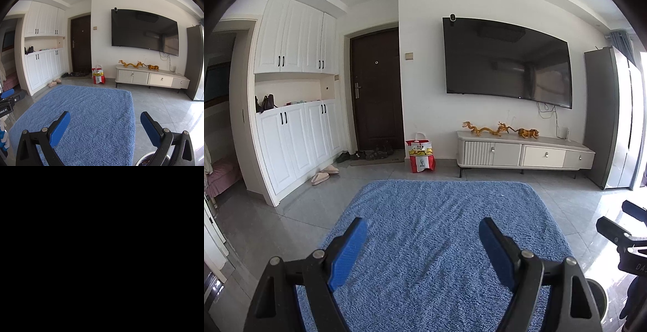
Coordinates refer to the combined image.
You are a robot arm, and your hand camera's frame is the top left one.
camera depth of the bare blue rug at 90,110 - 0.38 meters
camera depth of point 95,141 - 0.23 meters
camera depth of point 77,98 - 0.47 meters
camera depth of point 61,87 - 0.62 meters
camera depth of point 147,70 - 1.37 meters
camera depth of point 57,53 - 2.19 meters
